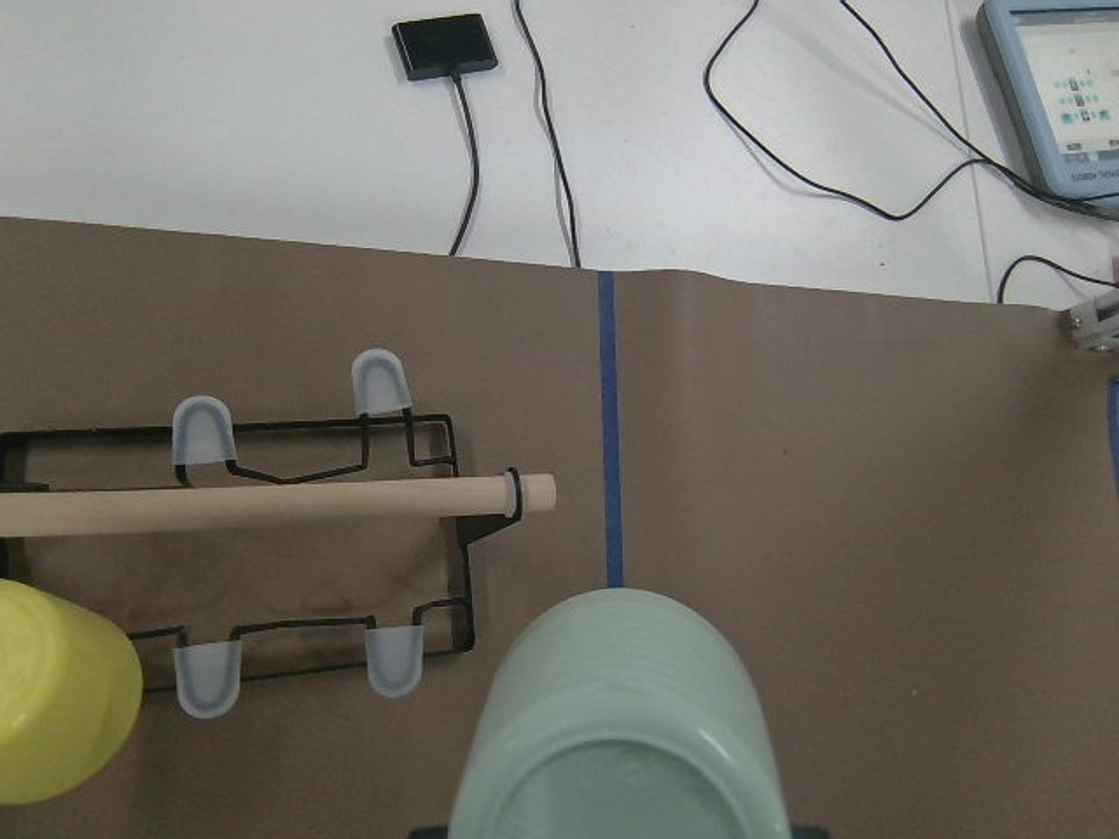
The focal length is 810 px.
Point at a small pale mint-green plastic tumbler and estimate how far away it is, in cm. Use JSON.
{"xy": [623, 726], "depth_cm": 13.1}
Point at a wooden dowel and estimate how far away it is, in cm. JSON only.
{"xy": [123, 511], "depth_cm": 25.9}
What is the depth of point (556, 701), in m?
0.136
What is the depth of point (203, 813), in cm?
40.3
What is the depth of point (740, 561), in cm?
50.5
